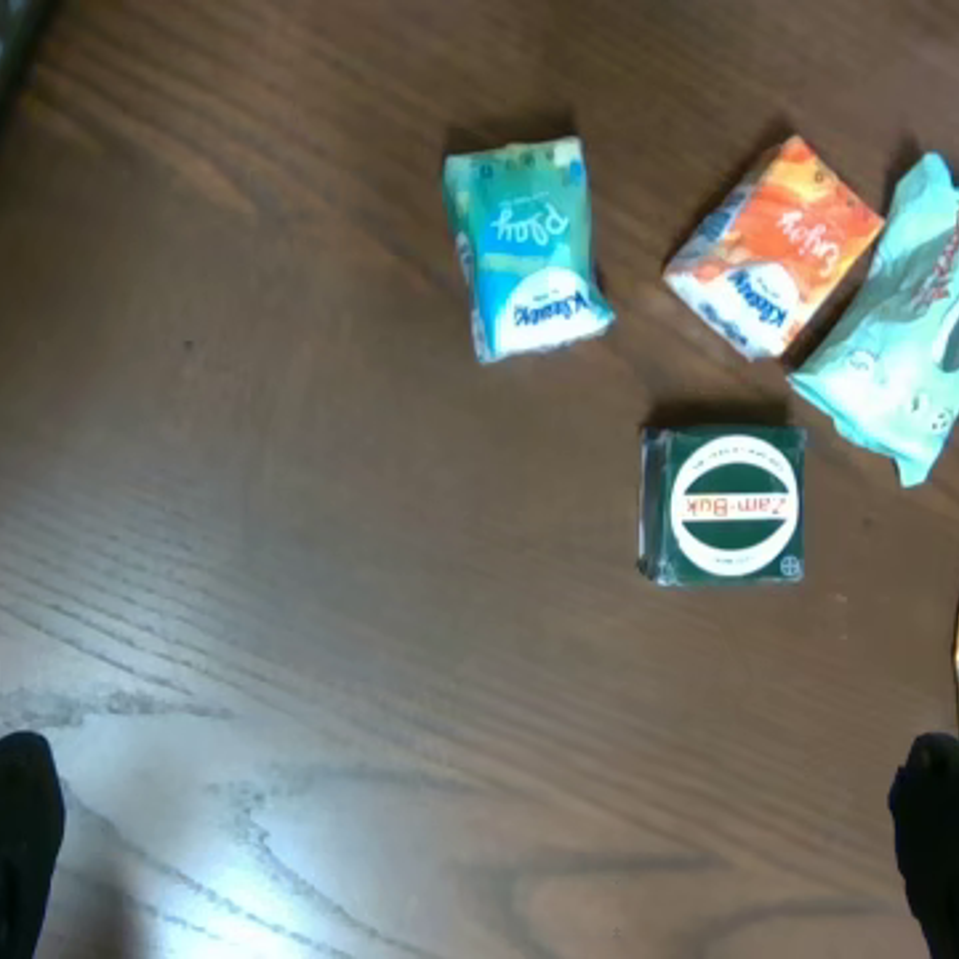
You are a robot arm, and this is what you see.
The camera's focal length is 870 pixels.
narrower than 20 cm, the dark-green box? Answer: yes
